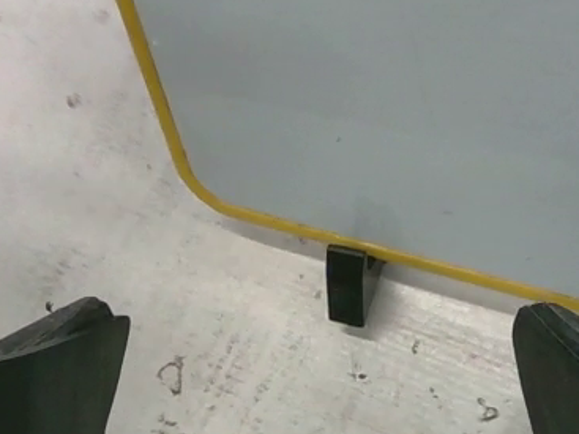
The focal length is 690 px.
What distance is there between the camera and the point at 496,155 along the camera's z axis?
0.175m

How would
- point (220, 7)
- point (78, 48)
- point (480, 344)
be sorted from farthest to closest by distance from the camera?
1. point (78, 48)
2. point (480, 344)
3. point (220, 7)

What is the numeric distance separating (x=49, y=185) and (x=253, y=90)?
148 millimetres

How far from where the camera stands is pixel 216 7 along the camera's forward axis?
186 mm

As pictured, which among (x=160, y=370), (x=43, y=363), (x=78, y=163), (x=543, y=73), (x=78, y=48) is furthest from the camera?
(x=78, y=48)

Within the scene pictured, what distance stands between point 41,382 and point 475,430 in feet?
0.514

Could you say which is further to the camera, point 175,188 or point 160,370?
point 175,188

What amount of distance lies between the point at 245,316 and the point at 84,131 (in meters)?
0.122

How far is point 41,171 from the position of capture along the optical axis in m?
0.317

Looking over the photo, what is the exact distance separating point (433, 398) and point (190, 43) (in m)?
0.138

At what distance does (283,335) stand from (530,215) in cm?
10.6

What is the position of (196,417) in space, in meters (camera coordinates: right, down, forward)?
(-0.034, 0.074, 0.253)

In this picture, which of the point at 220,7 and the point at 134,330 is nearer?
the point at 220,7

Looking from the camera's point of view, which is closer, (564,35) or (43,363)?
(43,363)

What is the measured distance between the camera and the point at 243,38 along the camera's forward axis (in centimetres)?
18.9

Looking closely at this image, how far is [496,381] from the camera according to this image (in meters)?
0.223

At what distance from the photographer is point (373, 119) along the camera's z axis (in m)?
0.186

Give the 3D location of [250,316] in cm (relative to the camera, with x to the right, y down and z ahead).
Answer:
(-1.4, 3.8, 26.0)

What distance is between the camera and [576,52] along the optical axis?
0.146 m

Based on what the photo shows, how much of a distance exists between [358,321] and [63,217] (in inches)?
5.75

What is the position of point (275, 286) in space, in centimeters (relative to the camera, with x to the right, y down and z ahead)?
(-0.5, 2.6, 26.1)

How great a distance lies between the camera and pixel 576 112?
0.156 metres

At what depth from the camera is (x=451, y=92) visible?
0.167 metres
